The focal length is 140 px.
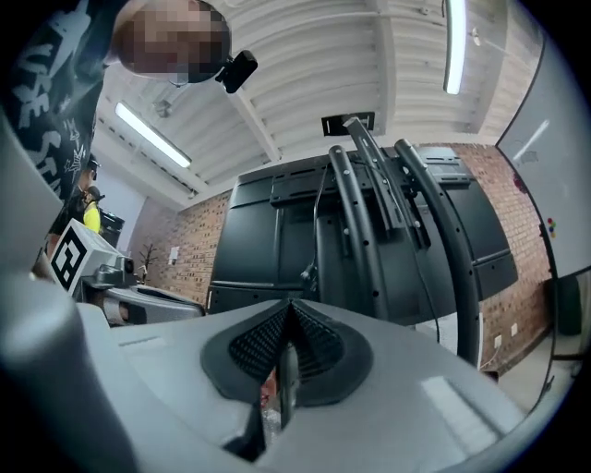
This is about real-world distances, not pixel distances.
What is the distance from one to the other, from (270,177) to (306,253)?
38.1 cm

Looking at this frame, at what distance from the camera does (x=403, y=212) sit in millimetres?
277

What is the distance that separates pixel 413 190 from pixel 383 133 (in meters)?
1.699

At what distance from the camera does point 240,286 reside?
393 millimetres

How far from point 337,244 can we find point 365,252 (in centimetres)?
11.6

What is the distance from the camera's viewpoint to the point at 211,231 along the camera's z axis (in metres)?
1.633

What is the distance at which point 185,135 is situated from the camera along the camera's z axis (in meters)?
1.338

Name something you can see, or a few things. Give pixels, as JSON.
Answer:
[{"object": "cable", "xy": [316, 231]}]

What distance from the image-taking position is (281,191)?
1.340ft

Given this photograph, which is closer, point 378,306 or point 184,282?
point 378,306

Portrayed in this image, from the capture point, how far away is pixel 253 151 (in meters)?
1.726

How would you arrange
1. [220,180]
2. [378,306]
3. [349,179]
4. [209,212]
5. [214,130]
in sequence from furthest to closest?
[220,180] → [209,212] → [214,130] → [349,179] → [378,306]

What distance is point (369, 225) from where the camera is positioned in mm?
248

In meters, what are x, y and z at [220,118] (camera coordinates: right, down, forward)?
(-0.873, -1.348, 1.254)

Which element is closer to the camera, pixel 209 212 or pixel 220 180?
pixel 209 212

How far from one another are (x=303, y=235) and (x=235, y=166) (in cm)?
205.5

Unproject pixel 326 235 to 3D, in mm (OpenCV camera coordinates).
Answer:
(86, 6, 366)

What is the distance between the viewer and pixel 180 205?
6.874 ft
